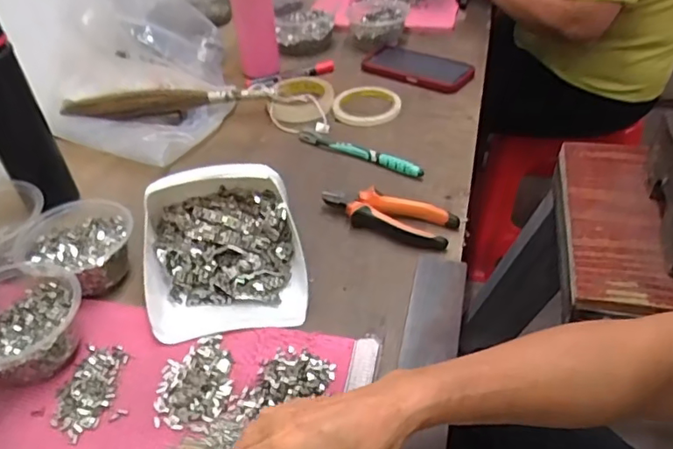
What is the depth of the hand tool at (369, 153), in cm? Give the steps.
Opposite edges: (299, 132), (424, 174)
Actual span parallel to the image plane ~ 16.9 cm
Apparent span = sqrt((424 - 299)**2 + (174 - 132)**2) = 132 px
Focal length ~ 560 px
Distance = focal length * actual span / apparent span = 560 * 16.9 / 132 = 71.7 cm
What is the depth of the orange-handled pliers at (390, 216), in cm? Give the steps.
Opposite edges: (322, 201), (447, 238)
Actual span parallel to the image plane ~ 14.5 cm
Apparent span = sqrt((447 - 322)**2 + (238 - 201)**2) = 130 px
Distance = focal length * actual span / apparent span = 560 * 14.5 / 130 = 62.5 cm
